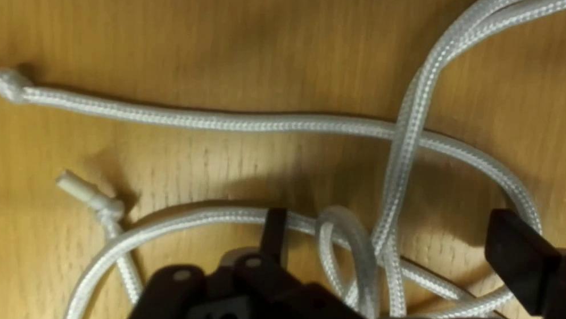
<question>distance camera the point at <279, 220></question>
<answer>approximately 5.8 inches</answer>
<question>Give the depth of the point at <452, 264> relative to the camera.</question>
<answer>approximately 6.4 inches</answer>
<question>Measure how far the point at <452, 264> and the point at <335, 145> are from each other.</question>
<answer>approximately 2.7 inches</answer>
<question>Estimate how far the point at <176, 106> lies from the point at <213, 50> in the physical scene.</question>
<answer>approximately 1.0 inches</answer>
<question>Give me the depth of the point at <335, 145>.</question>
<answer>approximately 6.2 inches</answer>
<question>In this picture, how far from the camera is the point at <213, 50>?</question>
<answer>approximately 6.0 inches</answer>
<question>Based on this photo, what's the distance between the point at <278, 215> and the point at <358, 130>?</question>
<answer>approximately 1.7 inches</answer>
<question>Please tell me the depth of the point at <278, 215> as seen from the camera.</question>
<answer>approximately 5.9 inches</answer>
